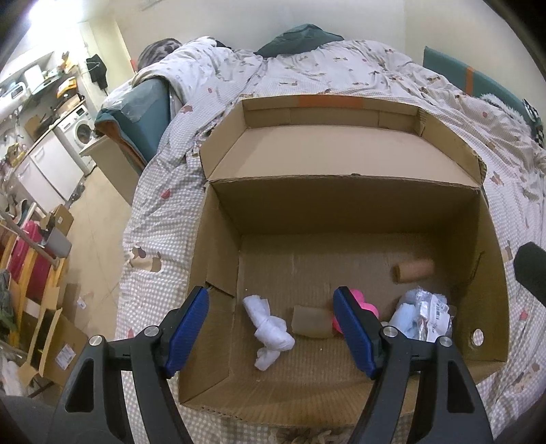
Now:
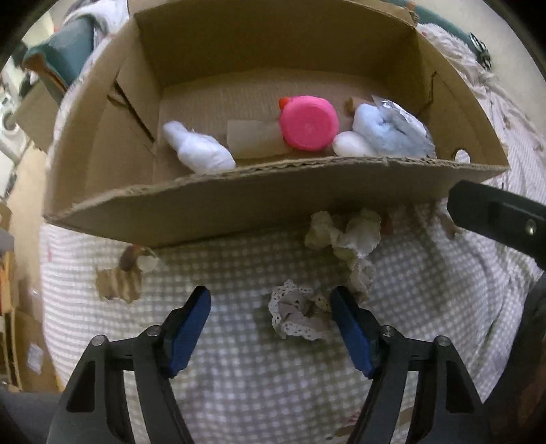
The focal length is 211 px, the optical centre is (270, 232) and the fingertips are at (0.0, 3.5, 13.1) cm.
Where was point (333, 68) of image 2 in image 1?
[394, 231]
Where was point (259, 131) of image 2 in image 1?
[317, 320]
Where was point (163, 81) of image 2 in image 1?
[241, 230]
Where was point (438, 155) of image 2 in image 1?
[459, 334]
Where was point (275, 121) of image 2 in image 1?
[330, 315]
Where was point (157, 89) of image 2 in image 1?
[235, 241]
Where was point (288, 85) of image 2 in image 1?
[349, 260]
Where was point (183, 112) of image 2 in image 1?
[258, 277]
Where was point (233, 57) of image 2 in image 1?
[306, 226]
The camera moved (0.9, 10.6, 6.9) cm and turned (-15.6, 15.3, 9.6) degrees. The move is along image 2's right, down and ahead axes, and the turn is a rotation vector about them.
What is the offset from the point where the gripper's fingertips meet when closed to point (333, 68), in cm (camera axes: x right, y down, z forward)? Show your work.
Match in image 1: (394, 231)
Lens distortion: too large to triangulate
Depth ≈ 18.5 cm
Right of the camera ≈ 7.5 cm
Down from the camera ≈ -19.5 cm
From the fingertips = (right, down, depth) − fingertips = (7.5, -19.5, 18.5) − (0.0, 3.5, 13.1) = (7.5, -23.0, 5.4) cm
Is that point where the fingertips would close? no
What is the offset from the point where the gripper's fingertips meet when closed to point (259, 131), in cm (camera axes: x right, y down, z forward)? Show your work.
Match in image 1: (317, 320)
Lens distortion: too large to triangulate
Depth ≈ 14.9 cm
Right of the camera ≈ -0.8 cm
Down from the camera ≈ -7.8 cm
From the fingertips = (right, down, depth) − fingertips = (-0.8, -7.8, 14.9) − (0.0, 3.5, 13.1) = (-0.8, -11.3, 1.8) cm
Is that point where the fingertips would close? no
